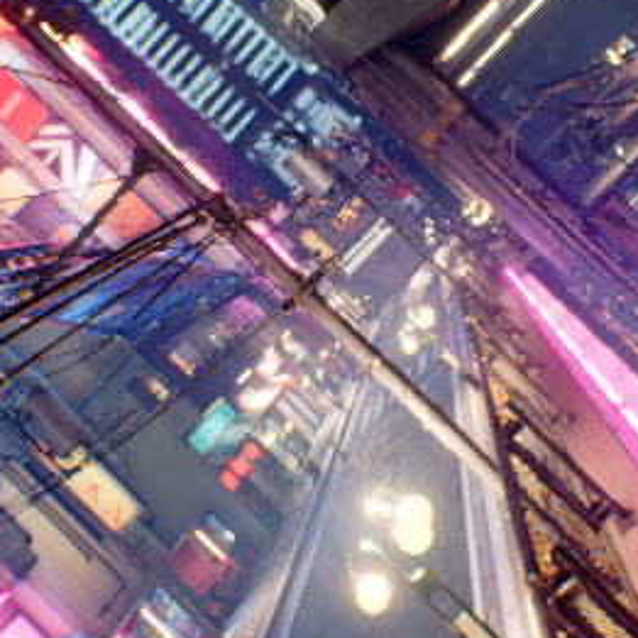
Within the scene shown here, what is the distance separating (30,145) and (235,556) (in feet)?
101

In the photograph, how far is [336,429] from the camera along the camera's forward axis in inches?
1255

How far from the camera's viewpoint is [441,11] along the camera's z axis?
20.9 m

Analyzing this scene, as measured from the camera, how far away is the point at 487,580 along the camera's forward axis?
10.7 m

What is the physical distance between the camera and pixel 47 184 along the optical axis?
46664mm

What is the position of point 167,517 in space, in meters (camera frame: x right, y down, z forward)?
(-4.75, 6.05, 25.56)

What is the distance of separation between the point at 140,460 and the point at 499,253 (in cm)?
1515

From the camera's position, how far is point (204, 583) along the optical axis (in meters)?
23.1

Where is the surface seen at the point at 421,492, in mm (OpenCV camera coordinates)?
(2097, 3410, 16314)

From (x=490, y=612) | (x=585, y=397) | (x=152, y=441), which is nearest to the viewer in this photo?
(x=585, y=397)

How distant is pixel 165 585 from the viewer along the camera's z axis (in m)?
17.9

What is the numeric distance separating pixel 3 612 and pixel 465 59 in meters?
28.4

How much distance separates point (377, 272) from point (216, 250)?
1052 inches

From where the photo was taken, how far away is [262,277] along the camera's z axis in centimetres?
4639

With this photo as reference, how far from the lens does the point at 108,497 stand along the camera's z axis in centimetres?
2139

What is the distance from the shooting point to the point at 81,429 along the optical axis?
17.5m

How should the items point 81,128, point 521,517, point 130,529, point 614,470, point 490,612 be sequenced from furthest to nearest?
1. point 81,128
2. point 130,529
3. point 490,612
4. point 614,470
5. point 521,517

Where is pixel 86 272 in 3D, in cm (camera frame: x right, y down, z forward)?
(-104, -23, 351)

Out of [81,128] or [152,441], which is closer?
[152,441]

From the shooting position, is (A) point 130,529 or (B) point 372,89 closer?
(B) point 372,89

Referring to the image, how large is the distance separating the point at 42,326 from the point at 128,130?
1888 centimetres

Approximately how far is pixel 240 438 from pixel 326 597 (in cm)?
1043

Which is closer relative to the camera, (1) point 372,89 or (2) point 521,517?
(2) point 521,517
